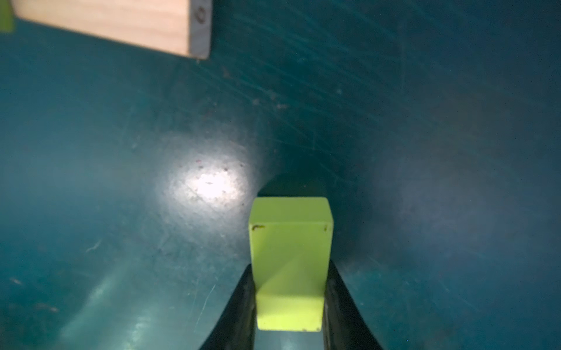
<question>Can the hand, opened 1.9 centimeters, get around the lime bar at column 291, row 222?</question>
<answer>nope</answer>
<question>Work out how long the lime bar at column 291, row 222 is. Reply in plain English.</question>
<answer>At full length, the lime bar at column 291, row 222 measures close to 6.0 centimeters.</answer>
